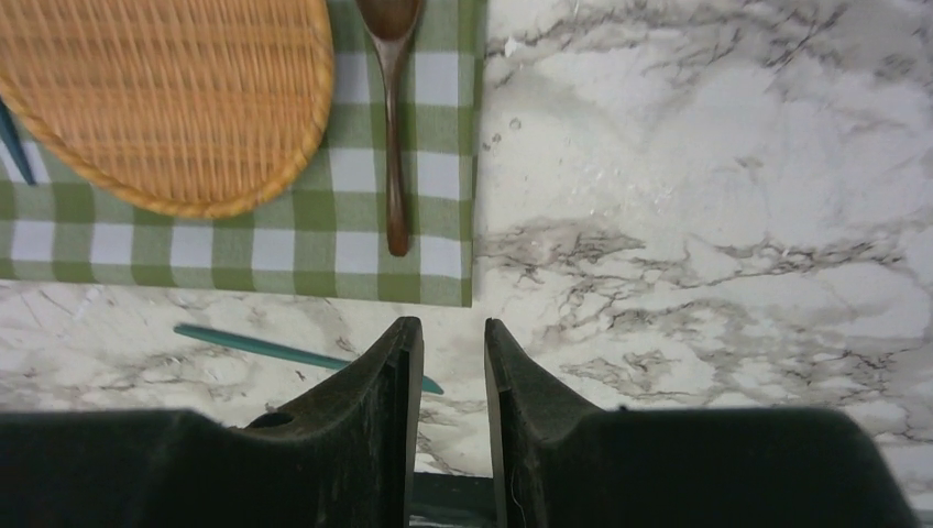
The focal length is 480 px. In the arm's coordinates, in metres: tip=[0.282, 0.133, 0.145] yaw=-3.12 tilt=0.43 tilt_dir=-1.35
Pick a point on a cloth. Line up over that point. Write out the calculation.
Cloth: pixel (303, 248)
Where the gripper would land: (481, 197)
Error right in the picture: about -0.104 m
Error up in the picture: about -0.028 m
Picture right, in the arm's axes = (cos(yaw), sin(yaw)) = (cos(-3.12), sin(-3.12)) = (-1.000, -0.022)
Picture up, in the arm's axes = (-sin(yaw), cos(yaw)) = (0.022, -1.000)
Move = error right * picture right + error up * picture up = -0.104 * (-1.000, -0.022) + (-0.028) * (0.022, -1.000) = (0.103, 0.030) m
Goal = tip + move = (0.282, 0.133) + (0.103, 0.030) = (0.385, 0.163) m
Length of the move = sqrt(0.103^2 + 0.030^2) = 0.107 m
Lined up to begin with (within 0.02 m)? 0.107 >= 0.02, so no
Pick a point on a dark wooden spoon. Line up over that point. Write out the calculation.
Dark wooden spoon: pixel (396, 33)
Where the gripper would land: (481, 197)
Error right in the picture: about -0.039 m
Error up in the picture: about 0.084 m
Picture right, in the arm's axes = (cos(yaw), sin(yaw)) = (cos(-3.12), sin(-3.12)) = (-1.000, -0.022)
Picture up, in the arm's axes = (-sin(yaw), cos(yaw)) = (0.022, -1.000)
Move = error right * picture right + error up * picture up = -0.039 * (-1.000, -0.022) + 0.084 * (0.022, -1.000) = (0.041, -0.083) m
Goal = tip + move = (0.282, 0.133) + (0.041, -0.083) = (0.323, 0.050) m
Length of the move = sqrt(0.041^2 + (-0.083)^2) = 0.093 m
Lined up to begin with (within 0.02 m)? 0.093 >= 0.02, so no
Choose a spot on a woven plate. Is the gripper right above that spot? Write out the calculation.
Woven plate: pixel (169, 92)
Where the gripper would land: (481, 197)
Error right in the picture: about -0.161 m
Error up in the picture: about 0.058 m
Picture right, in the arm's axes = (cos(yaw), sin(yaw)) = (cos(-3.12), sin(-3.12)) = (-1.000, -0.022)
Picture up, in the arm's axes = (-sin(yaw), cos(yaw)) = (0.022, -1.000)
Move = error right * picture right + error up * picture up = -0.161 * (-1.000, -0.022) + 0.058 * (0.022, -1.000) = (0.162, -0.054) m
Goal = tip + move = (0.282, 0.133) + (0.162, -0.054) = (0.444, 0.079) m
Length of the move = sqrt(0.162^2 + (-0.054)^2) = 0.171 m
Lined up (within 0.02 m)? 0.171 >= 0.02, so no
